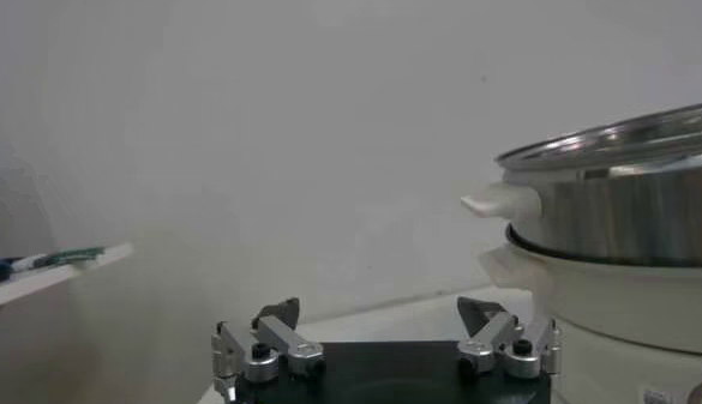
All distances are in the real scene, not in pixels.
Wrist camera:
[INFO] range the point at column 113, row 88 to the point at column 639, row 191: 76.0 centimeters
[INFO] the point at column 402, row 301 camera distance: 66.6 centimeters
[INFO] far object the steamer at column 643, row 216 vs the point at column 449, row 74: the point at column 449, row 74
